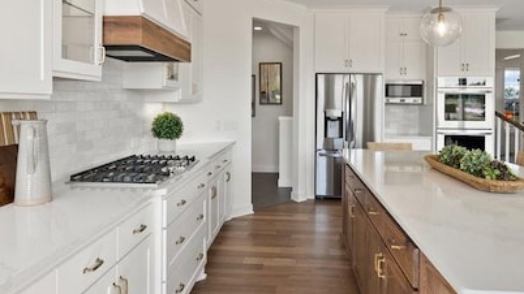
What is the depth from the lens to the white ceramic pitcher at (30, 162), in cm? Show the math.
Edges: (33, 119), (33, 205)
True span across the view: about 36.7 cm
Apparent span = 205 - 119 = 86 px
Focal length: about 390 px
Depth = focal length * true span / apparent span = 390 * 36.7 / 86 = 166.4 cm
